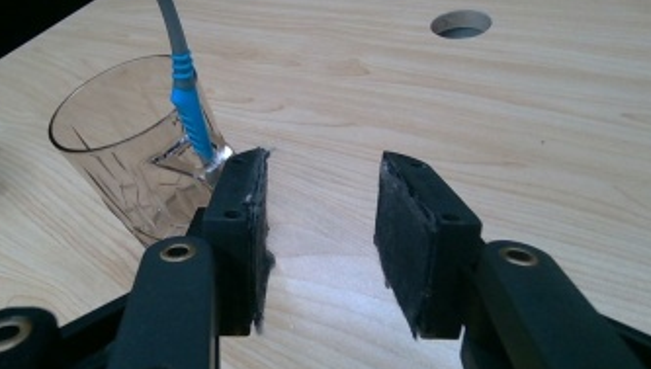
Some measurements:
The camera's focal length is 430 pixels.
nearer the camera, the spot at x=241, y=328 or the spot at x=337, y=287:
spot at x=241, y=328
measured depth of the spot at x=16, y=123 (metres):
0.405
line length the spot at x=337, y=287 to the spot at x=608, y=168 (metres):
0.166
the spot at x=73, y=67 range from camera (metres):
0.468
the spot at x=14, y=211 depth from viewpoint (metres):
0.312
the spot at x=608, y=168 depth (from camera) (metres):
0.250
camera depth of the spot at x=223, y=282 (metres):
0.075
